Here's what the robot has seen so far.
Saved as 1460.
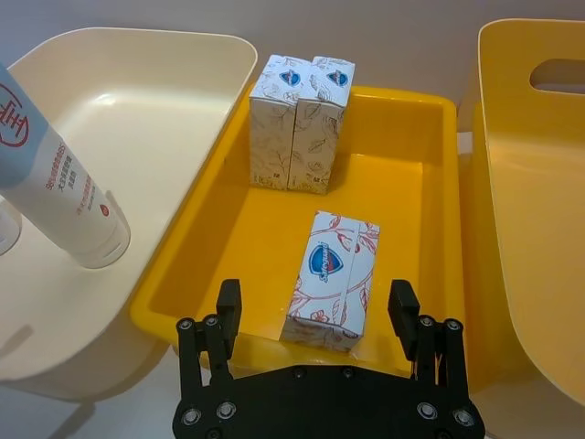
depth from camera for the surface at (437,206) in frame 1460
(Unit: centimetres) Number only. 25.8
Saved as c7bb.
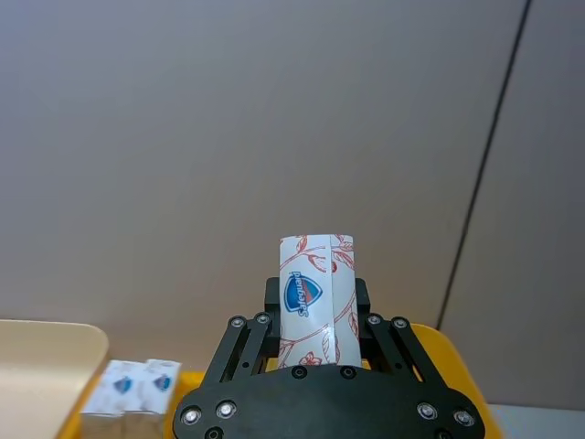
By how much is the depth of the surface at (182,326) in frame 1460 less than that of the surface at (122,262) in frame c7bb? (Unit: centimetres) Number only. 25.1
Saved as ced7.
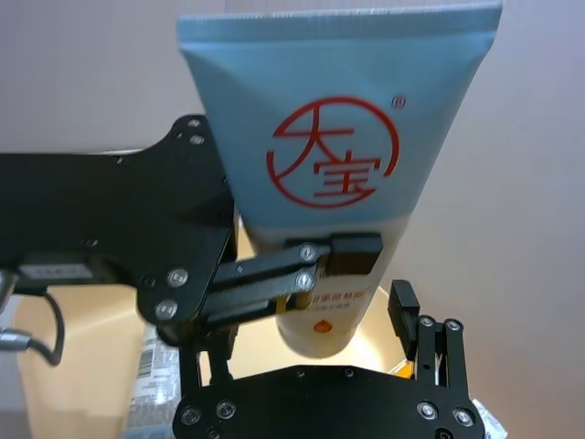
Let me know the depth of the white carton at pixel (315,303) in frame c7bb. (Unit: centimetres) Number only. 14.5
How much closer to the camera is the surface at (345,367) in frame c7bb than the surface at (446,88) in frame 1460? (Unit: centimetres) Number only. 23.1
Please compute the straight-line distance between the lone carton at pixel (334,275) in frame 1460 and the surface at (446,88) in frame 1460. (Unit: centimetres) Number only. 27.4
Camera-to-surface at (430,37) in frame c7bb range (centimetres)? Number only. 29.7
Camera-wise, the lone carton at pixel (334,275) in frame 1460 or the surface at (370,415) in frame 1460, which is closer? surface at (370,415) in frame 1460
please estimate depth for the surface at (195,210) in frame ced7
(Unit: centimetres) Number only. 12.3
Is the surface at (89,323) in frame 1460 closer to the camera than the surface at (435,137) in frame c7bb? yes
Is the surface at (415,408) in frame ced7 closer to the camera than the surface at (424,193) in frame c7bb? yes
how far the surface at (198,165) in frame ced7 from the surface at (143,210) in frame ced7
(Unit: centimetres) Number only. 2.8
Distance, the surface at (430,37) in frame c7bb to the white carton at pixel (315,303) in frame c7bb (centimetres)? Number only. 26.1
